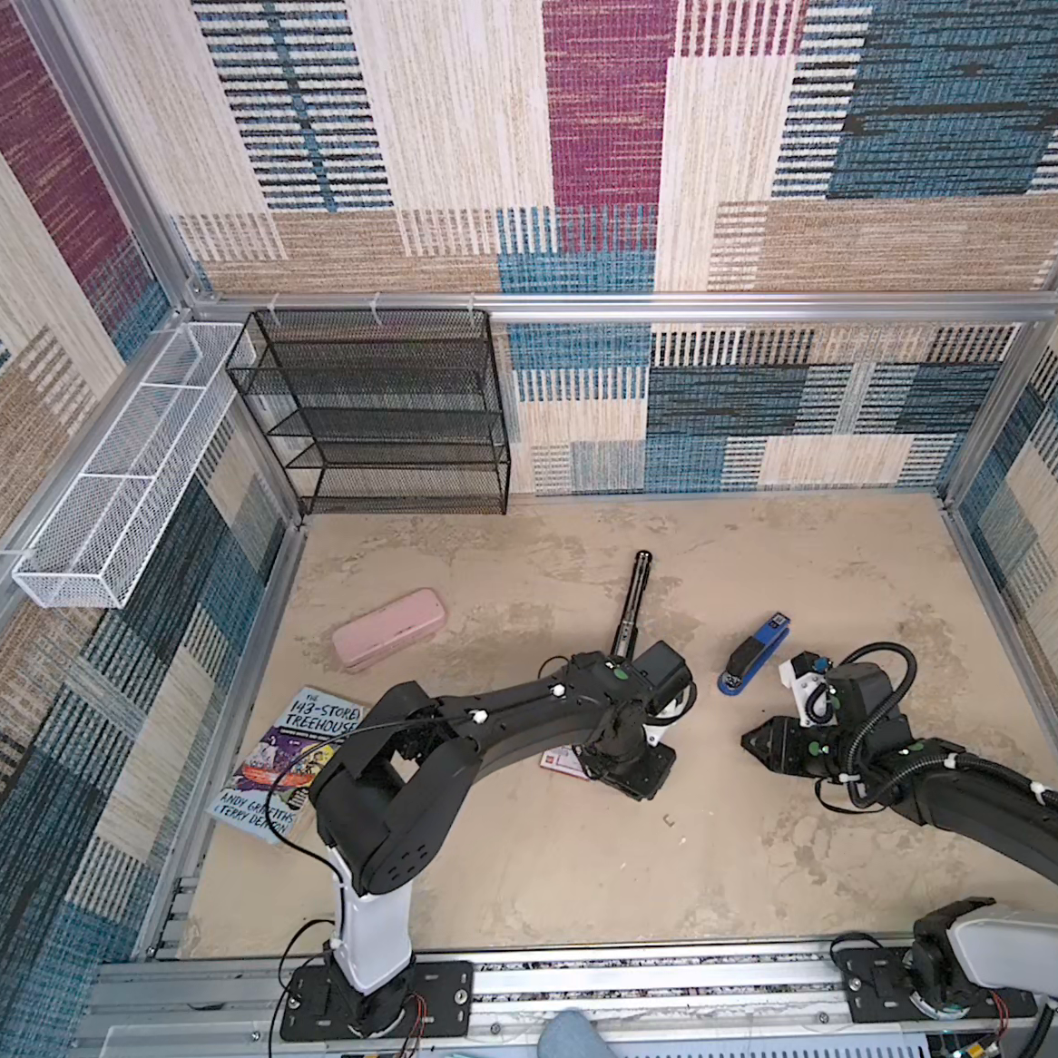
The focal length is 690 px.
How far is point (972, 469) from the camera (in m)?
1.229
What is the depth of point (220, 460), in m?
1.045
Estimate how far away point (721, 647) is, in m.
1.043
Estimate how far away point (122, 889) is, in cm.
80.7
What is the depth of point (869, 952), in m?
0.771
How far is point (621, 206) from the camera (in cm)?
88.2
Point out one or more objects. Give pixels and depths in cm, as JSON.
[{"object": "white wire basket", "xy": [96, 538], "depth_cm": 71.9}, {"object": "grey rounded object", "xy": [569, 1034], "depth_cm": 69.9}, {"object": "black mesh shelf rack", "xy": [372, 412], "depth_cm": 112.7}]
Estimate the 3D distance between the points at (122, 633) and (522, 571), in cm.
55.3
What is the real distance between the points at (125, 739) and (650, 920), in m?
0.655
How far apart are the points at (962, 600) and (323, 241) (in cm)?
108.2
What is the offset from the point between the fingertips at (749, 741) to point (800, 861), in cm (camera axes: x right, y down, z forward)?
5.1, 13.3, -5.7
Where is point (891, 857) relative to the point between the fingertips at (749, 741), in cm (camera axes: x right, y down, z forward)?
16.4, 12.9, -5.4
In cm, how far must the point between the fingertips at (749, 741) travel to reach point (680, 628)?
22.3
